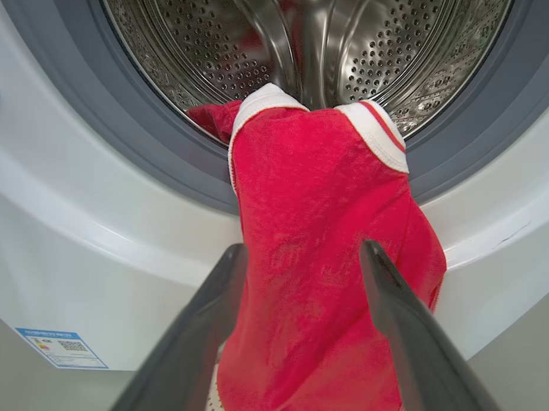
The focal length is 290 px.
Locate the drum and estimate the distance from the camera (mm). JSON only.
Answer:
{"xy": [318, 44], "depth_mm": 429}

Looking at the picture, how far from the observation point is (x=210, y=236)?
247 mm

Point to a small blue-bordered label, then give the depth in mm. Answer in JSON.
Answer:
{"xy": [60, 348], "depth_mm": 353}

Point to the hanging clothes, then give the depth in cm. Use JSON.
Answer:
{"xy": [313, 258], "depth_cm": 20.1}

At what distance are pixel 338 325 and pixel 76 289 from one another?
8.90 inches

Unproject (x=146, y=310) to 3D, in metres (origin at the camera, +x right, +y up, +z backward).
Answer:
(-0.121, -0.101, -0.292)

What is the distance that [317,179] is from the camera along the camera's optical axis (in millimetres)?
166

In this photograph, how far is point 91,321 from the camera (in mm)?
308

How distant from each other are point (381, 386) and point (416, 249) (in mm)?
145

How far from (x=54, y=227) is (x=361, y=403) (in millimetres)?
298

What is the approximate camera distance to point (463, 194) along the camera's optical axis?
213 mm

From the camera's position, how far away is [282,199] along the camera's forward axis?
17.1cm

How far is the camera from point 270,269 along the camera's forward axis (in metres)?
0.192

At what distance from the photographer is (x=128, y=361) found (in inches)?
14.79

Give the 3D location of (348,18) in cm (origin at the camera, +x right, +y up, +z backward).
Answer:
(10.6, 27.4, -40.5)

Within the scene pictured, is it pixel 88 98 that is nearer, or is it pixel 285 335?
pixel 88 98

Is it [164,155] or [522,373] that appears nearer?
[164,155]

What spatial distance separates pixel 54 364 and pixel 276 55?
518 millimetres

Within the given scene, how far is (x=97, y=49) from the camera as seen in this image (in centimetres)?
18.3
